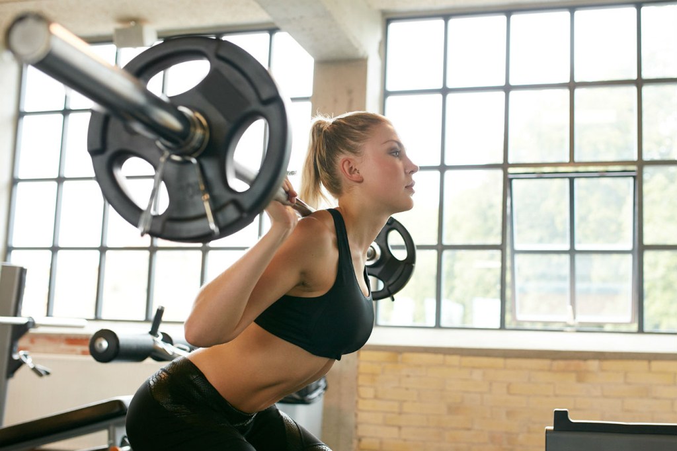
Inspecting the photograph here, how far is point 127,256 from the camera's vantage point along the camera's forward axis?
19.8ft

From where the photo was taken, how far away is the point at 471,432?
15.0 feet

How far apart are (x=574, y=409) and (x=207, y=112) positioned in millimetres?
3978

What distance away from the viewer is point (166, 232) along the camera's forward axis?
44.7 inches

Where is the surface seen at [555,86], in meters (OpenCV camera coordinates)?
(1.63, -1.04, 5.20)

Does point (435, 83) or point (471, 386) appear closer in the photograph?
point (471, 386)

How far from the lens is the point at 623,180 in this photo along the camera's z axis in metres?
5.00

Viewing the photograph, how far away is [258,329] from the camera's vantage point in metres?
1.66

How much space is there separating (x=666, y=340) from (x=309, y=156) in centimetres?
351

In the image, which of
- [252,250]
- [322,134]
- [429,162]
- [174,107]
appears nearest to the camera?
[174,107]

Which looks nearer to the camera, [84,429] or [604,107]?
[84,429]

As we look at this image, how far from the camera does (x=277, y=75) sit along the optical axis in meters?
5.89

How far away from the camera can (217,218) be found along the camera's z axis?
3.63ft

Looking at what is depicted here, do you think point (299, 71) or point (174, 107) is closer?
point (174, 107)

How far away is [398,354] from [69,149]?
3654 mm

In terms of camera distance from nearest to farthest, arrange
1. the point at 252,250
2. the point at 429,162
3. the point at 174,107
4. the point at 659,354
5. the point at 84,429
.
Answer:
the point at 174,107
the point at 252,250
the point at 84,429
the point at 659,354
the point at 429,162

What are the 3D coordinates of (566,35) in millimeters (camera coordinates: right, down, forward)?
(1732, -1445, 5262)

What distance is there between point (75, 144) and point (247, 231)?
195 cm

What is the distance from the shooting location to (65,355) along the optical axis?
18.8 ft

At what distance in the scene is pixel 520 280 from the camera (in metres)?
5.06

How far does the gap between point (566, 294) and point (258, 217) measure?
8.03 ft

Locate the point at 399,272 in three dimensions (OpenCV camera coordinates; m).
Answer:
(0.24, 0.18, 2.70)

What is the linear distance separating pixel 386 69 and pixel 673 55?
2.12 metres
